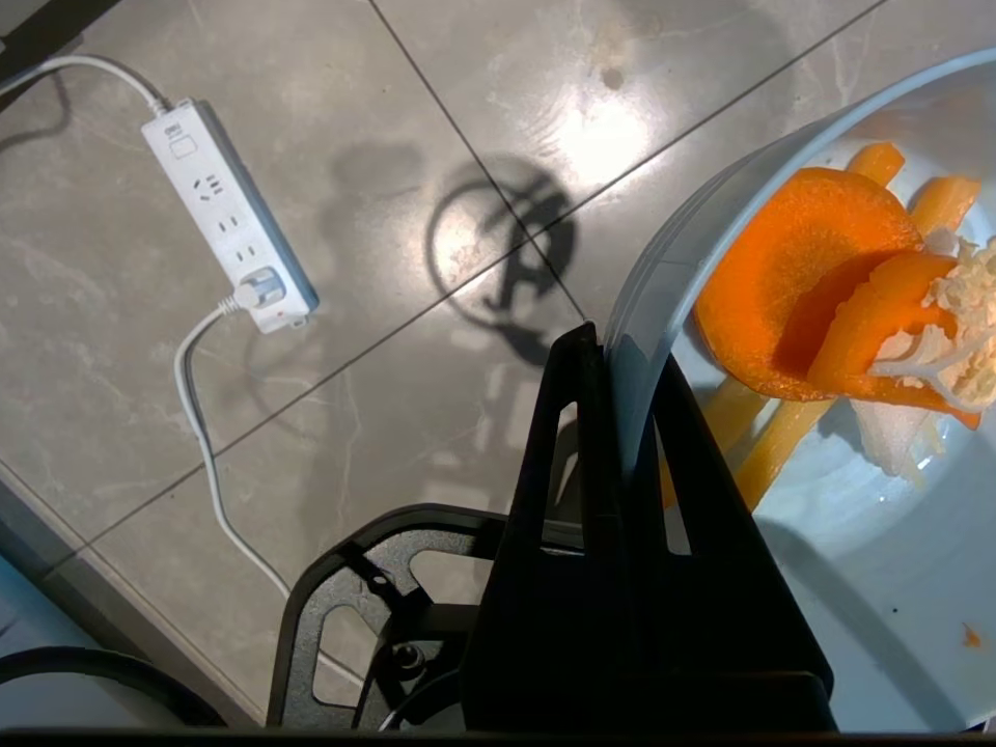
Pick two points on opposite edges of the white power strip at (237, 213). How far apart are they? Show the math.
True size ≈ 6.2 cm
Edges: (203, 235), (261, 200)
Size in the image = √((261 − 203)² + (235 − 200)²) = 68 px
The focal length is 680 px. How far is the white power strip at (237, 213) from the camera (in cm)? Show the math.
Depth = focal length × true size ÷ size in the image = 680 × 6.2 ÷ 68 = 62.0 cm
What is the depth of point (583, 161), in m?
0.651
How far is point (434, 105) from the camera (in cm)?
62.9
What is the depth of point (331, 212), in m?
0.655
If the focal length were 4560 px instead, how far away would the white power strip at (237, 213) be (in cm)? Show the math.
Depth = focal length × true size ÷ size in the image = 4560 × 6.2 ÷ 68 = 415.8 cm
